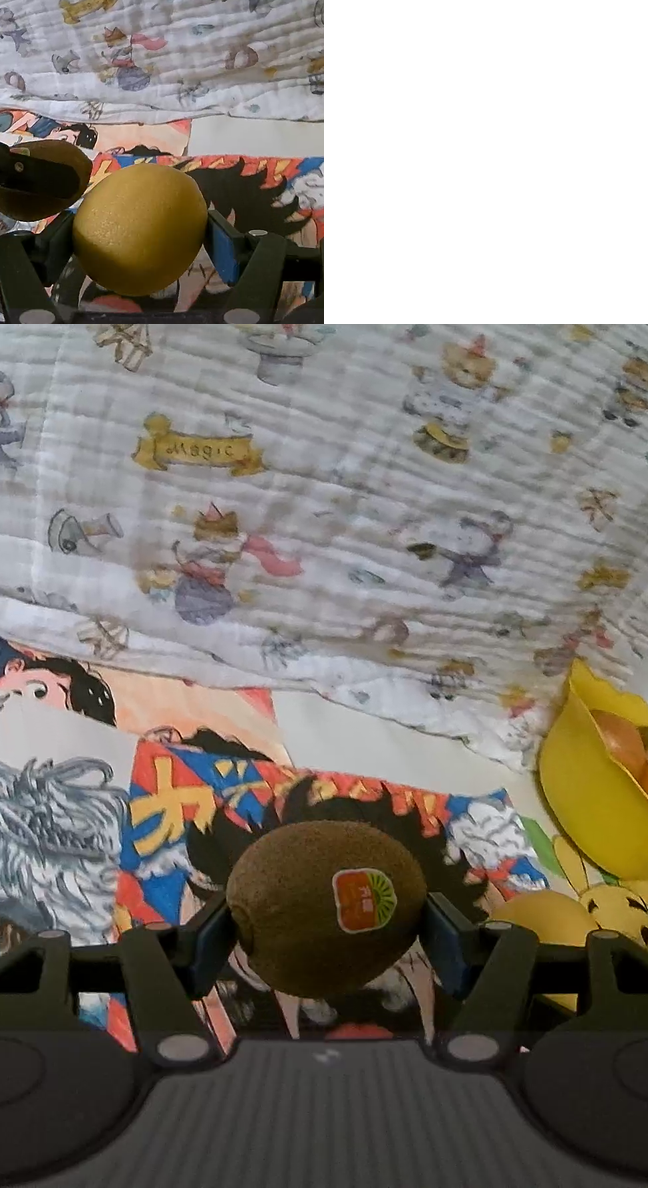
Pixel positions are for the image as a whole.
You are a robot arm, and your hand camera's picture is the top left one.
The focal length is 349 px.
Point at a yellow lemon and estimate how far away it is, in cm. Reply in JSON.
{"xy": [136, 218], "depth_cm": 11.5}
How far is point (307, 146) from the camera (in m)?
0.299
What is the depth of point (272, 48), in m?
0.323
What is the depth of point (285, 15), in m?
0.297
